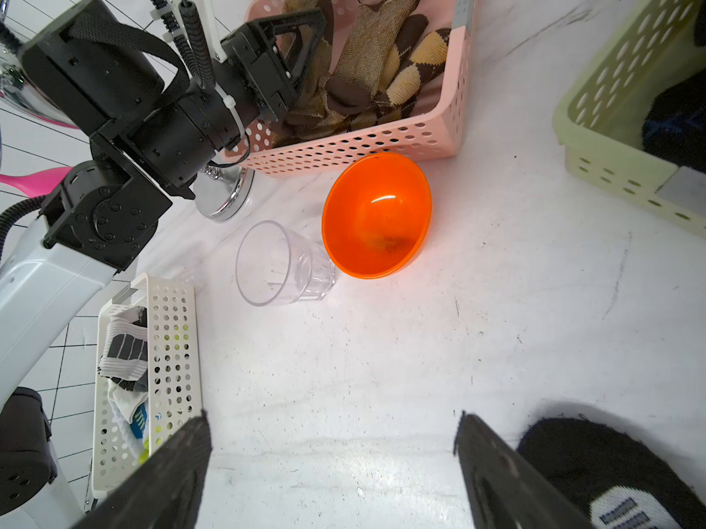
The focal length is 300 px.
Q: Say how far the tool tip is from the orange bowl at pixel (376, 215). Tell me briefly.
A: About 24.8cm from the orange bowl at pixel (376, 215).
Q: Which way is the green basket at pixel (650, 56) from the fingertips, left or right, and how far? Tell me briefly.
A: Just about 21.2cm right.
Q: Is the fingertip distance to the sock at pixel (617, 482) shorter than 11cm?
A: No
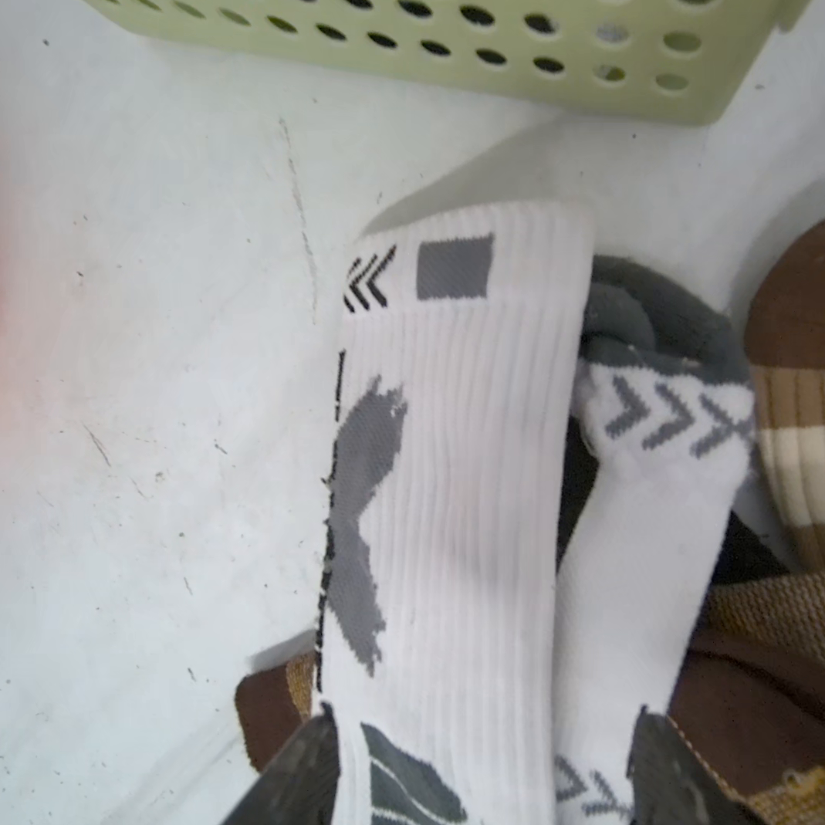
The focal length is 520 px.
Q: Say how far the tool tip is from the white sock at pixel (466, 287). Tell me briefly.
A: About 10.1cm from the white sock at pixel (466, 287).
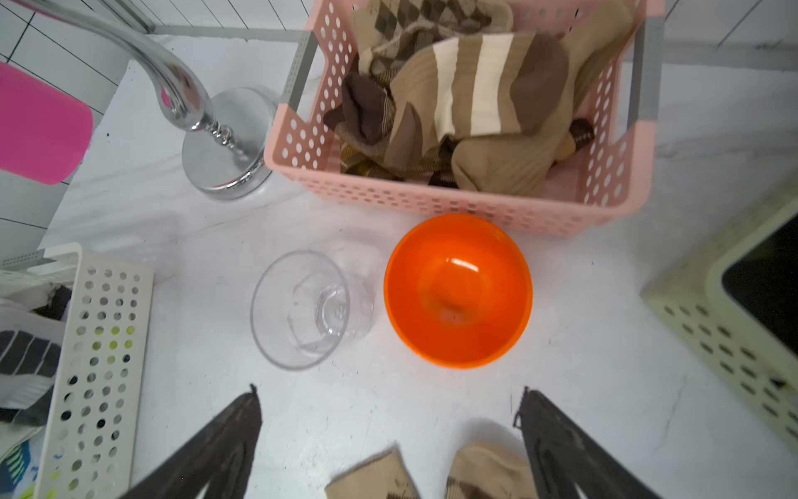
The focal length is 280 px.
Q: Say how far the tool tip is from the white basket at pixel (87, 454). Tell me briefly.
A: About 38.3cm from the white basket at pixel (87, 454).
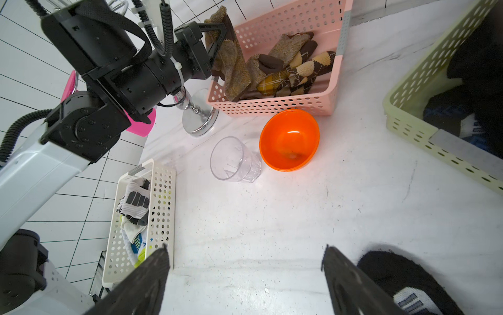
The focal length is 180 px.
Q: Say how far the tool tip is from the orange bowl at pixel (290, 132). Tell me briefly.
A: About 29.4cm from the orange bowl at pixel (290, 132).
